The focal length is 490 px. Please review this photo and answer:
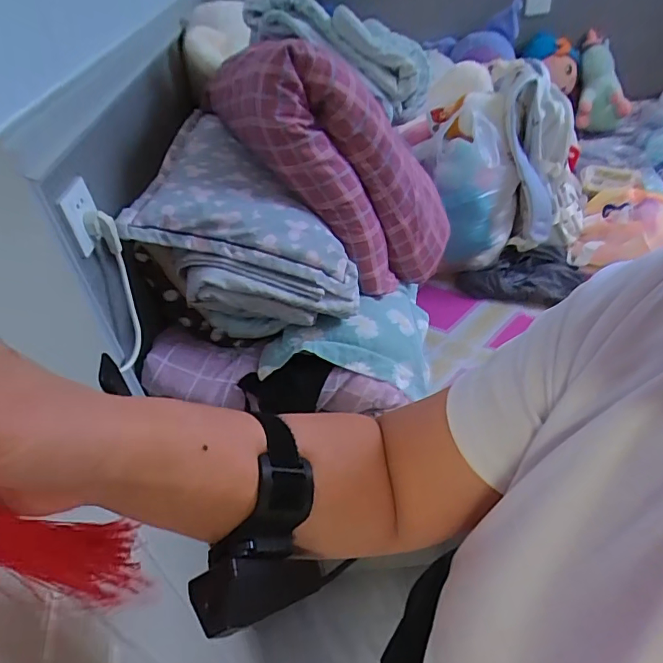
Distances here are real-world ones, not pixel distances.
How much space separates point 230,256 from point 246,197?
0.109m

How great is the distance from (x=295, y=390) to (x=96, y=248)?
0.376 metres

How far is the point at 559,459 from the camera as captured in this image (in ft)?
0.752

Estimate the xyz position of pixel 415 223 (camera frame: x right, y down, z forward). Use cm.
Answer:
(16.3, -21.0, 95.6)

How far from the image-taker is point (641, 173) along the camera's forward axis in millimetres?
1364

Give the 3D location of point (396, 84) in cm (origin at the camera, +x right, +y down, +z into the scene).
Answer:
(12.8, -48.5, 96.9)

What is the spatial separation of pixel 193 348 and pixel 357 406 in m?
0.310

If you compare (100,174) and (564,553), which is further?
(100,174)

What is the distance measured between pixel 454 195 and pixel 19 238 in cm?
83.8

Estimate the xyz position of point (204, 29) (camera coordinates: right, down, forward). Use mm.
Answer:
(-271, -647, 1056)

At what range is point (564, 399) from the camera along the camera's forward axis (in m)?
0.236

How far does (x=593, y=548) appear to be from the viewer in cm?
20.6

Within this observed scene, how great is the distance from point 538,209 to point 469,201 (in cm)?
15.9

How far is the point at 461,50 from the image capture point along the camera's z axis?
1684mm

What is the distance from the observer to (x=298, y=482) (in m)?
0.269

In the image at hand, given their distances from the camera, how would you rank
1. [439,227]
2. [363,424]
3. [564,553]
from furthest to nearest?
[439,227] > [363,424] > [564,553]

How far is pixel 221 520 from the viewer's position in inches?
10.00

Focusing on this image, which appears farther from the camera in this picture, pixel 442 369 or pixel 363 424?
pixel 442 369

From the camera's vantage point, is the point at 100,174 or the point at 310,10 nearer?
the point at 310,10

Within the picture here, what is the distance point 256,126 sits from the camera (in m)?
0.788

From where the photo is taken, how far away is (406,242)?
0.964 m

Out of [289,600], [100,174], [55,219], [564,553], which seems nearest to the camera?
[564,553]

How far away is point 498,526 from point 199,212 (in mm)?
661
